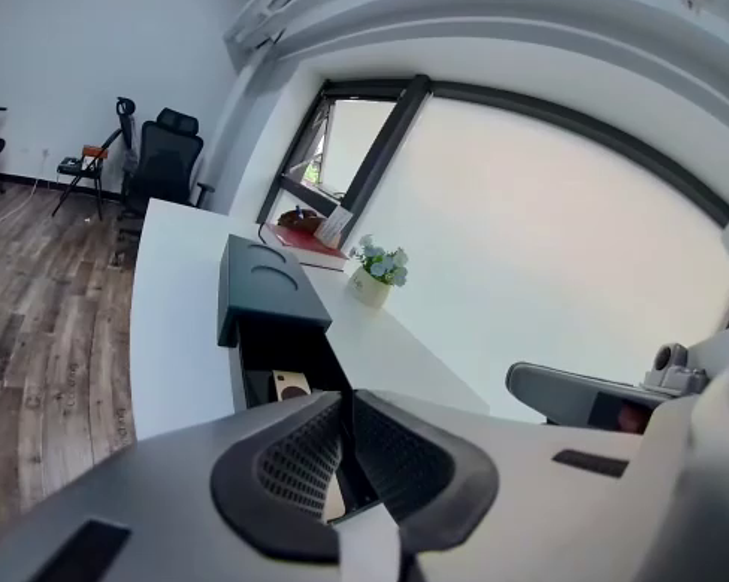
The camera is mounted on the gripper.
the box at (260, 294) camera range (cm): 29.0
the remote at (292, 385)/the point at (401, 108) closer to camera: remote at (292, 385)
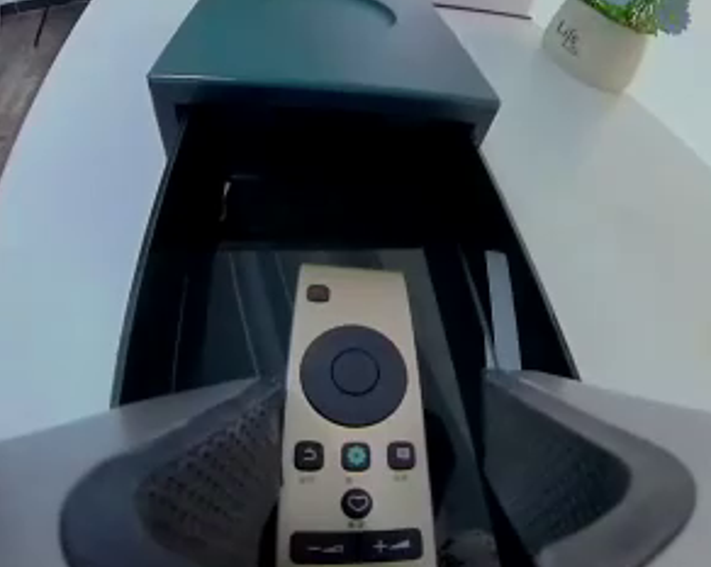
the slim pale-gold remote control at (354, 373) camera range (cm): 11.0
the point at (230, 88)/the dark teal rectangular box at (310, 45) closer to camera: point at (230, 88)
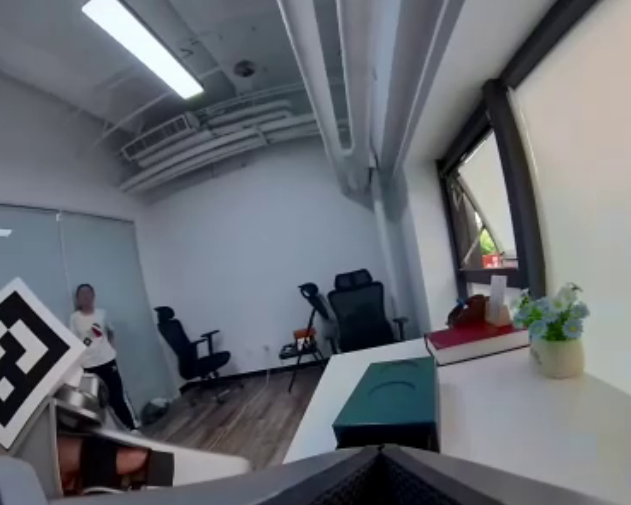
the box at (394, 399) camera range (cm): 33.6
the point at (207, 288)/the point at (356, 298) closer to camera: point at (356, 298)
